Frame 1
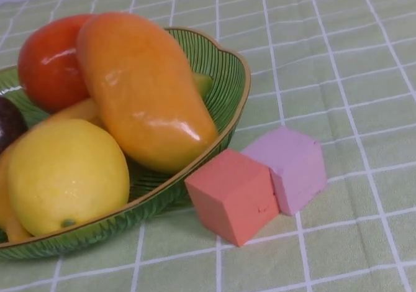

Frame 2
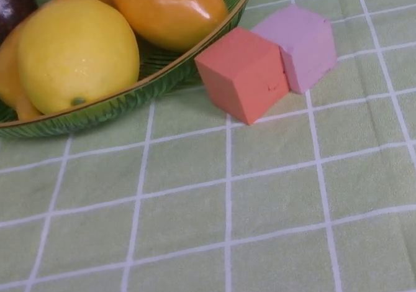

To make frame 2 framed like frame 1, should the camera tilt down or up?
up
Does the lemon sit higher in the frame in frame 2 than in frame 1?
yes
